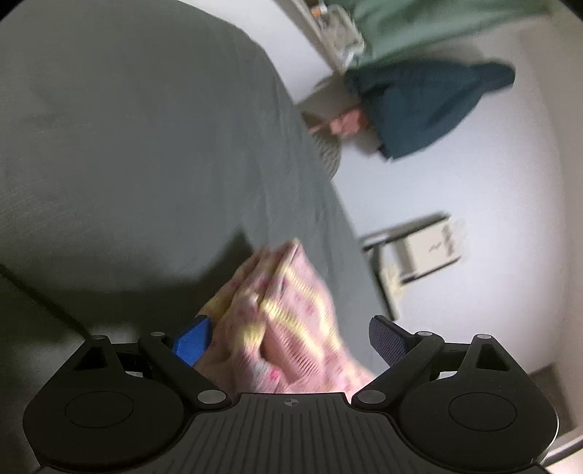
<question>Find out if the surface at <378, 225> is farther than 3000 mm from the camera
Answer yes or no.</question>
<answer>no</answer>
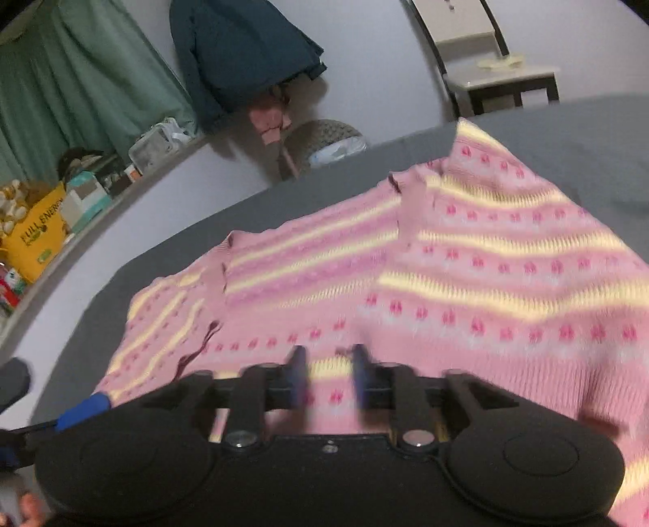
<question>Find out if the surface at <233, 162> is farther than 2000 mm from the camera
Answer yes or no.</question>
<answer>no</answer>
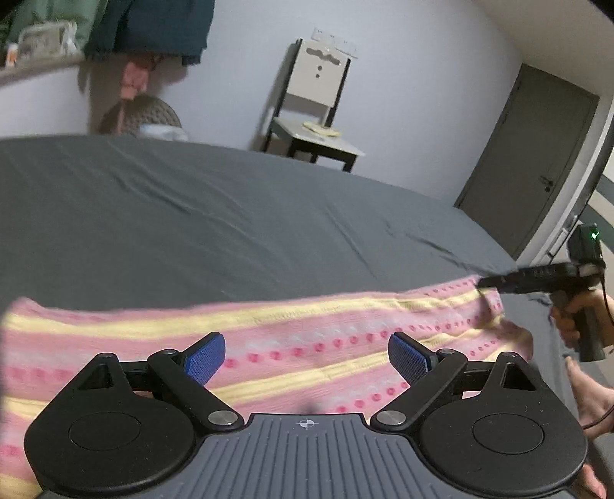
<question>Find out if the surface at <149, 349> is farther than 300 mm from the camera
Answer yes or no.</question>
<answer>no</answer>
